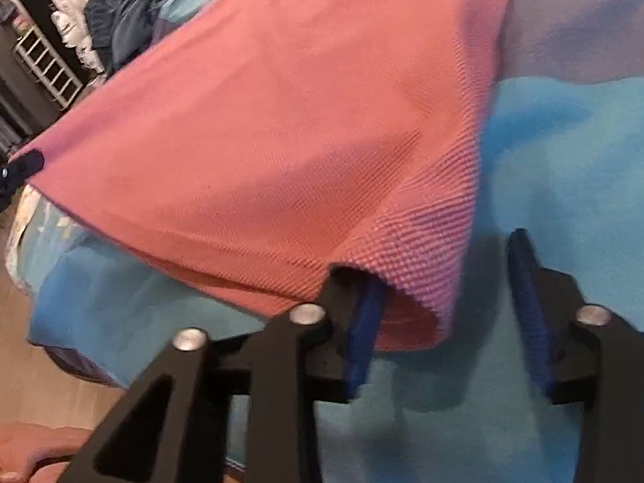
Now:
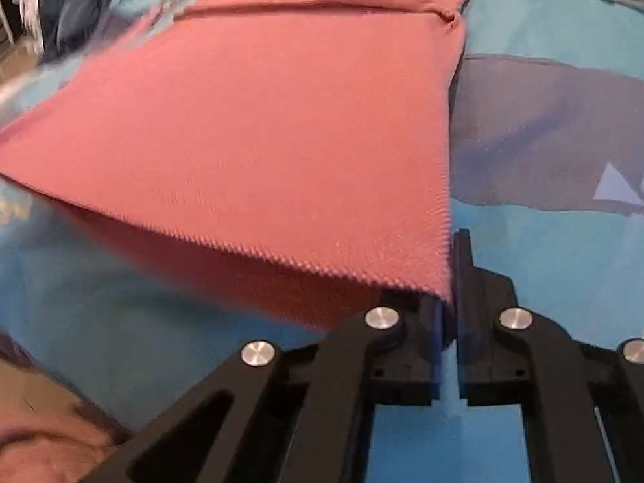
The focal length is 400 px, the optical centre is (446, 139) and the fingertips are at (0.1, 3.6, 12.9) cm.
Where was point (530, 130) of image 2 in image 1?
out of view
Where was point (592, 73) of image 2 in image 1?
out of view
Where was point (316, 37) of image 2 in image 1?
out of view
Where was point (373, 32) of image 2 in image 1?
out of view
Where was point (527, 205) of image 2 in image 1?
out of view
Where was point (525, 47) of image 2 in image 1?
out of view
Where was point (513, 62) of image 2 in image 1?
out of view
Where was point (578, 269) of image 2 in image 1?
out of view
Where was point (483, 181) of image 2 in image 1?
[587, 56]
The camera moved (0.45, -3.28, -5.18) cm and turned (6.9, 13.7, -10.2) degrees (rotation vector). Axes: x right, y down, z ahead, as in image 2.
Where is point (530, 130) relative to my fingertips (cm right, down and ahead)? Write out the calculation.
Same point in image 1: out of view, so can't triangulate
Depth ≈ 27.3 cm
Right of the camera ≈ 5.9 cm
Down from the camera ≈ -0.6 cm
Offset = (right, down, depth) - fingertips = (5.9, -0.6, 27.3) - (0.1, 3.6, 12.9) = (5.8, -4.2, 14.4) cm
Between the fingers? no
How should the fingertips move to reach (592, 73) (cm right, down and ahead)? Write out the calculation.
Same point in image 1: out of view, so can't triangulate
Depth ≈ 33.4 cm
Right of the camera ≈ 12.9 cm
Down from the camera ≈ -5.8 cm
Offset = (right, down, depth) - fingertips = (12.9, -5.8, 33.4) - (0.1, 3.6, 12.9) = (12.8, -9.4, 20.5) cm
Between the fingers? no
